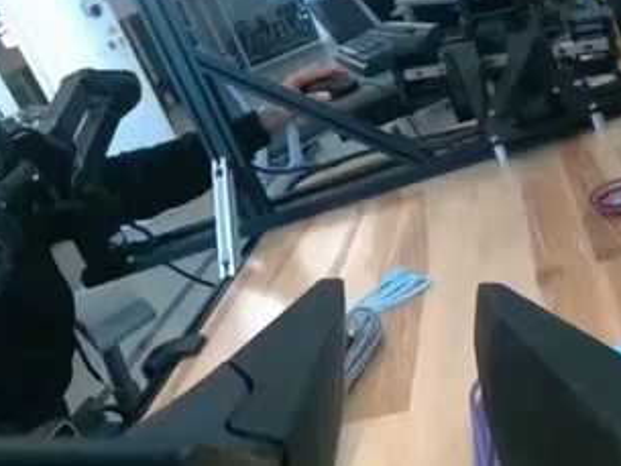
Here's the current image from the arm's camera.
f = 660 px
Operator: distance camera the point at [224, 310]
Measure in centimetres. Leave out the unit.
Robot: 66.6
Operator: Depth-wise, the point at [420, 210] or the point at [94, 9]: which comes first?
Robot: point at [420, 210]
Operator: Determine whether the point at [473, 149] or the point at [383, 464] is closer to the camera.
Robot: point at [383, 464]
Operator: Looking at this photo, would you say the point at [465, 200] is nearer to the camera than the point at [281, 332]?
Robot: no
